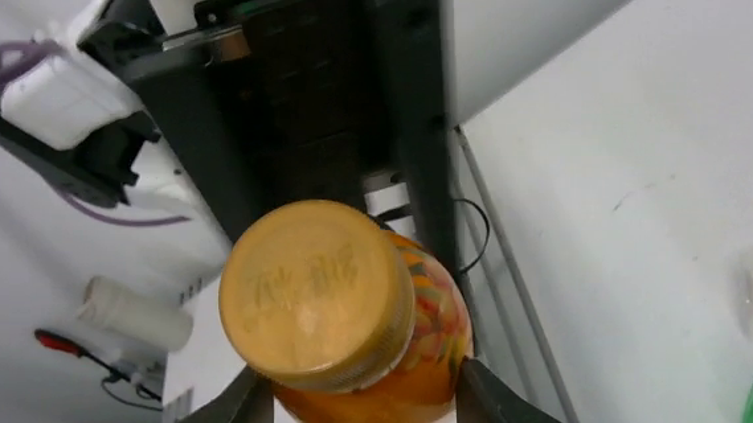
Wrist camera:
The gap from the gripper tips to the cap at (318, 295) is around 4.9 cm.
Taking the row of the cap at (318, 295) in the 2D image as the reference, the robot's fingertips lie below it.
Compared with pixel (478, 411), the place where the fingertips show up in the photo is higher.
